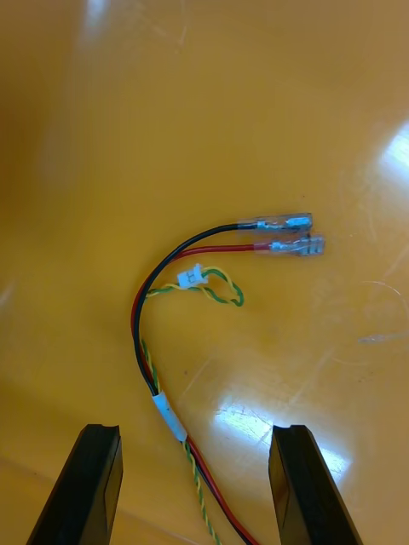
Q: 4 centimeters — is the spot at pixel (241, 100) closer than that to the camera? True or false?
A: False.
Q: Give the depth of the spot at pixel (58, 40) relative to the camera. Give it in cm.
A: Somewhere near 9.5 centimeters.
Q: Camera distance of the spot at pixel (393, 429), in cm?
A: About 12.9 centimeters from the camera.
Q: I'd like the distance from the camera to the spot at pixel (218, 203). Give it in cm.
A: 10.6 centimeters.
